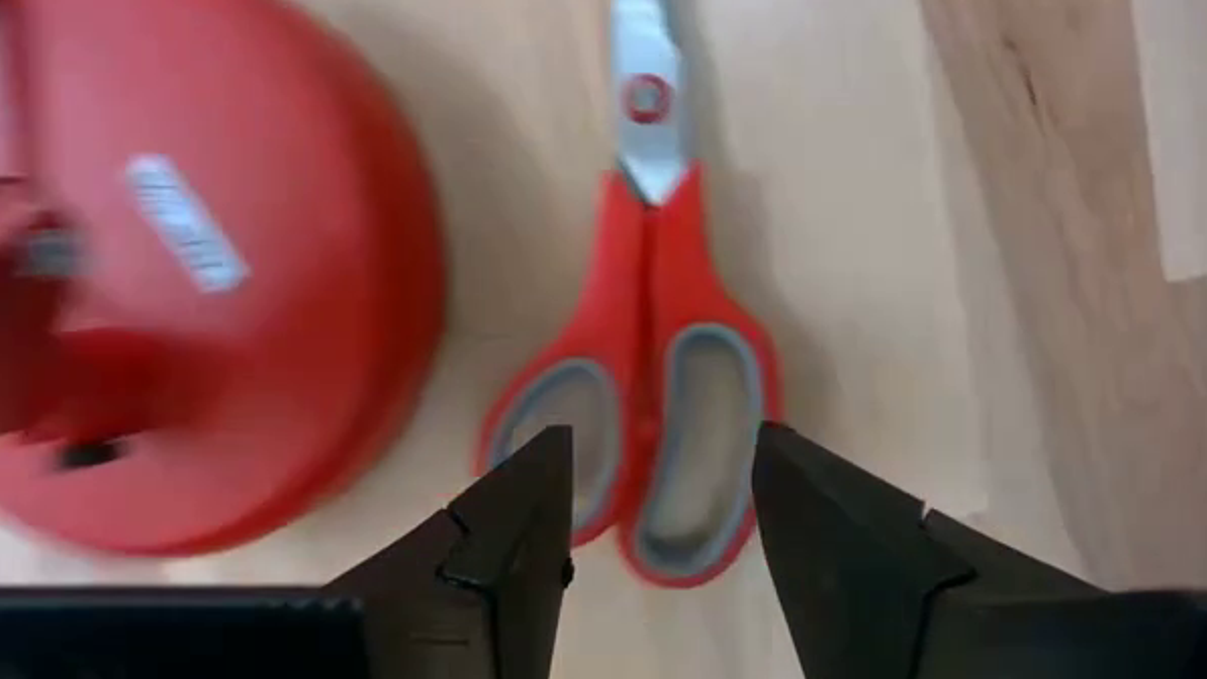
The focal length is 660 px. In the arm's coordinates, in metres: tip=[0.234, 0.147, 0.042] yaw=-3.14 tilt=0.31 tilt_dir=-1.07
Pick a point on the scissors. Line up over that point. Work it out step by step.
Scissors: pixel (658, 310)
Spot straight below the gripper: (688, 410)
Gap right in the picture ≈ -0.007 m
Gap up in the picture ≈ 0.024 m
Picture right, in the arm's axes = (cos(yaw), sin(yaw)) = (cos(-3.14), sin(-3.14)) = (-1.000, -0.002)
Picture up, in the arm's axes = (-sin(yaw), cos(yaw)) = (0.002, -1.000)
Move = gap right · picture right + gap up · picture up = -0.007 · (-1.000, -0.002) + 0.024 · (0.002, -1.000) = (0.007, -0.024) m
Goal = tip + move = (0.234, 0.147) + (0.007, -0.024) = (0.241, 0.123) m
Distance to move = √(0.007² + (-0.024)²) = 0.025 m
Lined up before the move (within 0.02 m)? 0.025 ≥ 0.02, so no
